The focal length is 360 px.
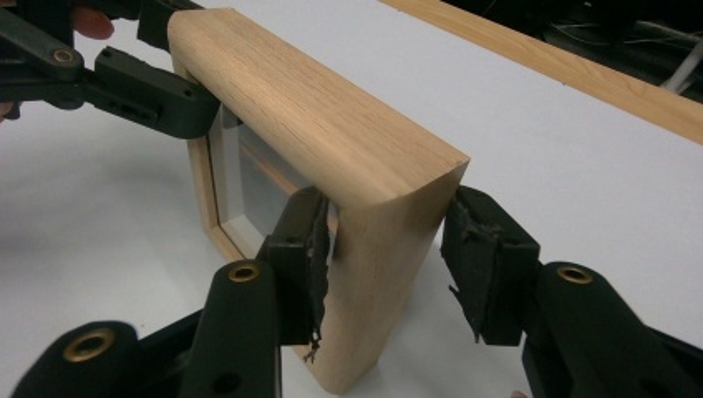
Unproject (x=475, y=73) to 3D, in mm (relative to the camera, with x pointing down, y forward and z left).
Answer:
(-115, 326, -113)

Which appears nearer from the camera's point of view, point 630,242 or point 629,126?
point 630,242

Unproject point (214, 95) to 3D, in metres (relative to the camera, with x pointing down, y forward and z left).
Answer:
(-0.034, 0.117, 0.044)

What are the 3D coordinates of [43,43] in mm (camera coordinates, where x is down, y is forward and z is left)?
(-49, 112, 96)

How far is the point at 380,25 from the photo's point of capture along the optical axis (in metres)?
0.384

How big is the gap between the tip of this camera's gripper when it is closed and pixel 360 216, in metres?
0.033

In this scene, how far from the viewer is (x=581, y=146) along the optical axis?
26.3 cm

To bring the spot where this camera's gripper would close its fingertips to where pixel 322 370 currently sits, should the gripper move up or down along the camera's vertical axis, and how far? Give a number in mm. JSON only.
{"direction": "down", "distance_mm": 62}

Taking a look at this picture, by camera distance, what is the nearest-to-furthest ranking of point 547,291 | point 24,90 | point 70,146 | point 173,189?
point 547,291
point 24,90
point 173,189
point 70,146

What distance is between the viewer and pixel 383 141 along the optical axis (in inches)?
3.43

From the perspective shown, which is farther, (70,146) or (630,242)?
(70,146)

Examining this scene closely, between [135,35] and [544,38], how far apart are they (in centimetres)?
165.1

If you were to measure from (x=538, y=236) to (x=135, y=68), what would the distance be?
21.9cm

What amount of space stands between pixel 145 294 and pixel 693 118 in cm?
44.5

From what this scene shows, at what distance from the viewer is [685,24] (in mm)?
1477

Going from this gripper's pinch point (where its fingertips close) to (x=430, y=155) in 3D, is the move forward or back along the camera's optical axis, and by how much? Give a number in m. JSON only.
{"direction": "back", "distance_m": 0.026}

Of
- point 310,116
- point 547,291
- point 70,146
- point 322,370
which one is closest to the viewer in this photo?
point 547,291

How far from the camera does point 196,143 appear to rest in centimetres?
16.5

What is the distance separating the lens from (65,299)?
0.638 feet

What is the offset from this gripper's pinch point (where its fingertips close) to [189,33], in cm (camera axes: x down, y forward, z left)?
(-6.3, 0.5, 6.2)

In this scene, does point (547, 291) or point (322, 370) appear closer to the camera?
point (547, 291)

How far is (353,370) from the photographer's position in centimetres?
14.4

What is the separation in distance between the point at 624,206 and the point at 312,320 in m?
0.239

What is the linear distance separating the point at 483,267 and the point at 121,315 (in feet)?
0.627

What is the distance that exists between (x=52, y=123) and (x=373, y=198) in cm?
32.9

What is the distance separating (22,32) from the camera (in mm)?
112

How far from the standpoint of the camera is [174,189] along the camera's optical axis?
0.800ft
